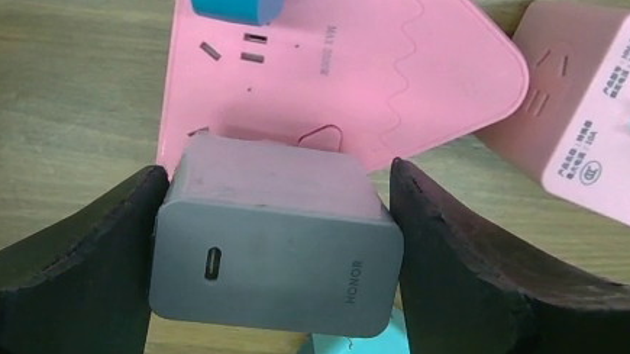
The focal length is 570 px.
Q1. Looking at this photo, which side of the grey plug holds the pink triangular strip, right or left?
A1. Right

Q2. Is it accurate to tell a viewer of this photo that the pink triangular strip sits on the right side of the grey plug?
A2. Yes

Q3. If pixels are streamed from the bottom row upward, does the pink triangular strip arrive after the grey plug?
A3. Yes

Q4. If a flash went off at the camera, which object would its light reach first, the grey plug or the pink triangular strip?
A4. The grey plug

Q5. Scanning this photo from top to bottom, which do you reach first, the grey plug or the pink triangular strip?
A5. The pink triangular strip

